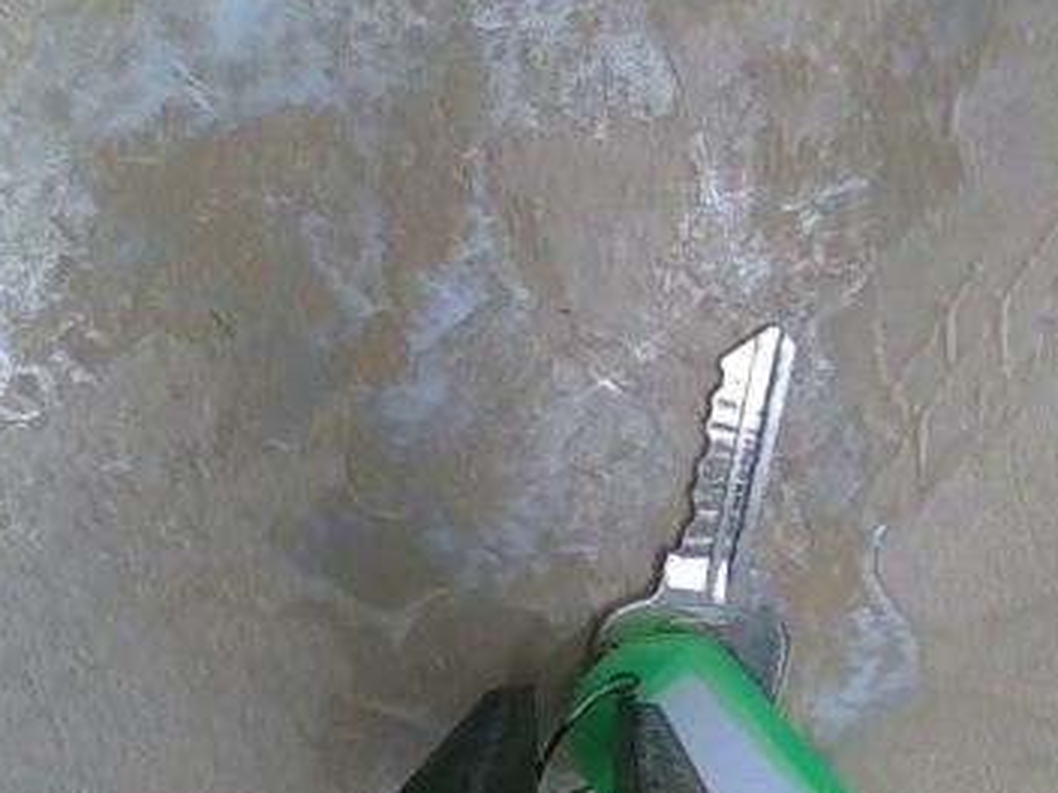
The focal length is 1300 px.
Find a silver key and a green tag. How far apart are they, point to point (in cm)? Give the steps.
Silver key: at (704, 593), depth ≈ 15.5 cm
Green tag: at (767, 779), depth ≈ 15.4 cm
Difference in the image plane ≈ 2.3 cm
Depth difference = 15.5 - 15.4 = 0.1 cm
Straight-line distance = √(difference in the image plane² + depth difference²) = √(2.3² + 0.1²) = 2.3 cm
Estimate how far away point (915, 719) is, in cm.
17.0
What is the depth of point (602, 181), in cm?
13.6
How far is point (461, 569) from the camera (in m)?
0.146
